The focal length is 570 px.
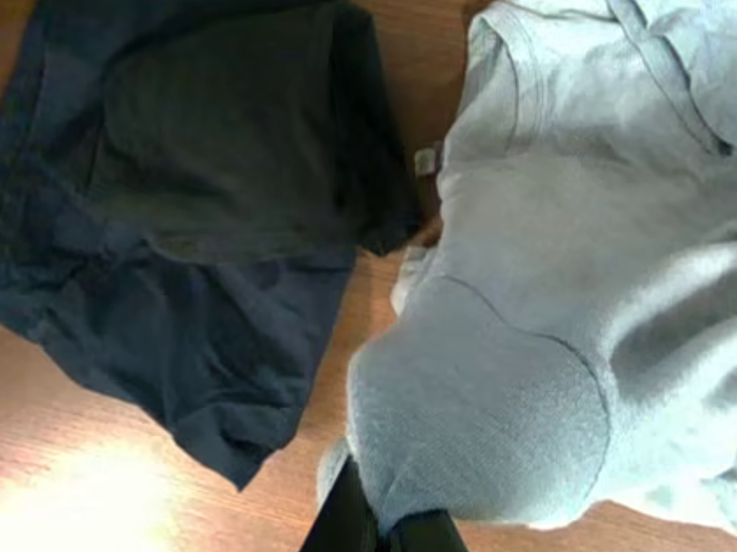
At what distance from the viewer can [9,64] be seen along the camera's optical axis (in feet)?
1.466

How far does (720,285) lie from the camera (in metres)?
0.301

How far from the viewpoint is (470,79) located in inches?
13.99

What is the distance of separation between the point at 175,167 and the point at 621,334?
0.272m

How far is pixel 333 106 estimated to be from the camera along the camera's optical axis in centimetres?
30.9

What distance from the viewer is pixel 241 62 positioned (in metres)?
0.324

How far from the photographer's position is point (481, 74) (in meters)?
0.354

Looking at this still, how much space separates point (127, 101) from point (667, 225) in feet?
1.095

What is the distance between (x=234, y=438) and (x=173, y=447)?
9.8 centimetres

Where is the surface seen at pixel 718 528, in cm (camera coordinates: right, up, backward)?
(21.8, -15.7, -34.4)

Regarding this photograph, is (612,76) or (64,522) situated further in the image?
(64,522)

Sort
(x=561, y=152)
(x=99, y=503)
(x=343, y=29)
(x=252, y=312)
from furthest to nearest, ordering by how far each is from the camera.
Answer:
(x=99, y=503), (x=252, y=312), (x=561, y=152), (x=343, y=29)

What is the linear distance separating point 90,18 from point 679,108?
38.8 cm

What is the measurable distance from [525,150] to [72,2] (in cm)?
32.3

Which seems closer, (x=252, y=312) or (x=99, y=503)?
(x=252, y=312)

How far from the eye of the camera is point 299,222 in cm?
32.1

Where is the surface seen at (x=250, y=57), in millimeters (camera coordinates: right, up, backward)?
(-66, 123, -322)

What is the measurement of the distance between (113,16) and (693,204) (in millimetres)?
395

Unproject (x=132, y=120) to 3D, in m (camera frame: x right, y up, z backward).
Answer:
(-0.147, 0.097, -0.361)

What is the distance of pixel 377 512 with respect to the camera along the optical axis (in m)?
0.072

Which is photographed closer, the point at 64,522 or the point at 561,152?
the point at 561,152

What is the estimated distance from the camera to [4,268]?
39.0cm

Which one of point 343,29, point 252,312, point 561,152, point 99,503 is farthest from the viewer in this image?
point 99,503
